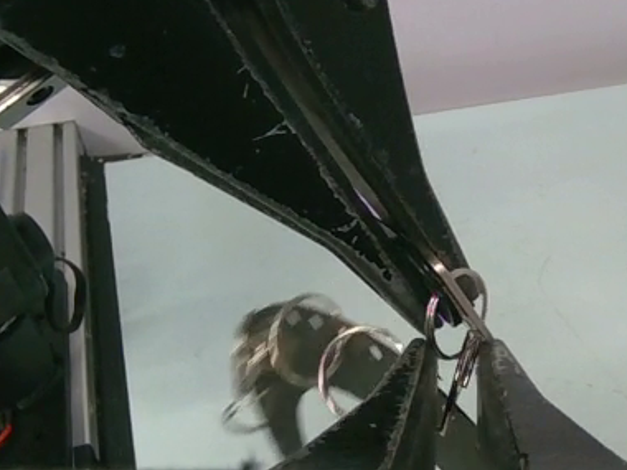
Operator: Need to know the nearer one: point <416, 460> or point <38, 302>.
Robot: point <416, 460>
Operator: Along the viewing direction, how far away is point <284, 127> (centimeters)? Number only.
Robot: 10.8
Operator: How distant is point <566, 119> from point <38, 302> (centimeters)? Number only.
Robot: 51.8
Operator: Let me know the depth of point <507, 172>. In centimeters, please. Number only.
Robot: 64.2
